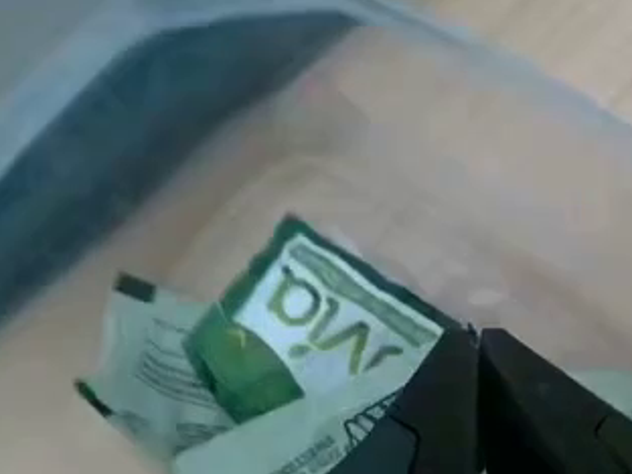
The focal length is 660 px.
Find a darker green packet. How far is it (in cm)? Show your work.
Pixel: (238, 367)
Edges: (254, 417), (373, 268)
Size in the image = sqrt((373 - 254)^2 + (417 - 268)^2) = 191 px
True size: about 3.5 cm
Distance = focal length * true size / size in the image = 660 * 3.5 / 191 = 12.1 cm
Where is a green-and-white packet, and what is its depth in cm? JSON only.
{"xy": [404, 335], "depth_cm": 12.4}
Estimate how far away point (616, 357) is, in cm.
12.7
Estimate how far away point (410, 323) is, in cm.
12.5
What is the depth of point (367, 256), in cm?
13.1
